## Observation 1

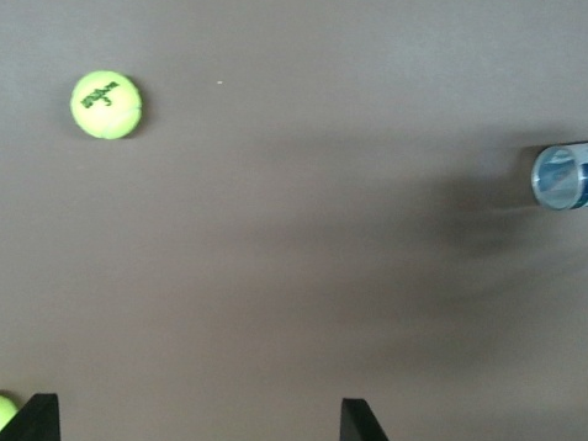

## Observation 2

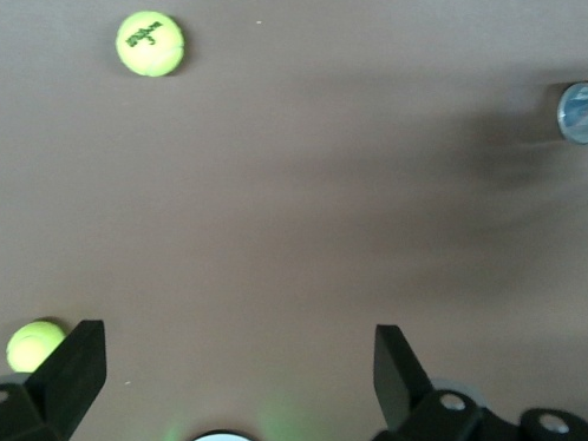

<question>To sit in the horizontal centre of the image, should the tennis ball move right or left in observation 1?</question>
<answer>right</answer>
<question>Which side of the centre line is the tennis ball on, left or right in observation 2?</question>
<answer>left</answer>
